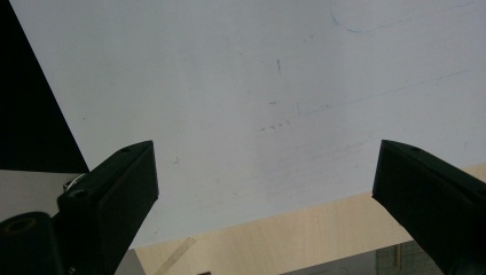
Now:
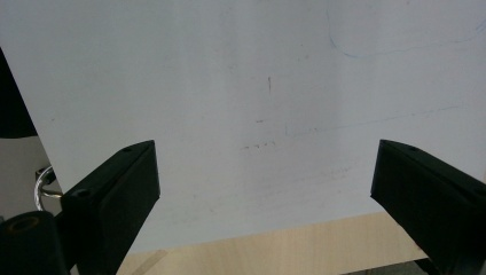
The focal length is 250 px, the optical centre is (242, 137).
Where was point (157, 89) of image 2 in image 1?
[175, 81]
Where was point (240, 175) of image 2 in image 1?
[258, 157]
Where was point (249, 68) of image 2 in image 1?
[258, 52]
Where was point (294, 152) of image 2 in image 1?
[308, 131]
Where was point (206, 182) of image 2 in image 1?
[227, 166]
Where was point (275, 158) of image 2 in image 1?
[291, 138]
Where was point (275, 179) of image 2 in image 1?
[292, 158]
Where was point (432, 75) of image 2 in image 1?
[437, 41]
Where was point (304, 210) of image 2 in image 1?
[323, 187]
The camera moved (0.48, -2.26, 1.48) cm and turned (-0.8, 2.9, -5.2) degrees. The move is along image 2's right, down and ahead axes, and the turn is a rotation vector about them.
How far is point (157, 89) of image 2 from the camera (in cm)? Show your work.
Match in image 1: (175, 81)
Lens distortion: small
With the camera's turn undone = (175, 81) rotated by (0.8, -2.9, 5.2) degrees = (167, 70)
Shift in y = 70 - 89 = -19 px
Pixels from centre = 70 - 137 = -67 px
Depth = (focal length × move down - pixels from centre × move ahead) / shift = (250 × (-2.26) - (-67) × 1.48) / (-19) = (-565 - (-99.16)) / (-19) = -465.84 / (-19) = 24.5 cm
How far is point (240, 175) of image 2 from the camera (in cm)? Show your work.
Match in image 1: (258, 157)
Lens distortion: small
With the camera's turn undone = (258, 157) rotated by (0.8, -2.9, 5.2) degrees = (244, 154)
Shift in y = 154 - 175 = -21 px
Pixels from centre = 154 - 137 = 17 px
Depth = (focal length × move down - pixels from centre × move ahead) / shift = (250 × (-2.26) - 17 × 1.48) / (-21) = (-565 - 25.16) / (-21) = -590.16 / (-21) = 28.1 cm
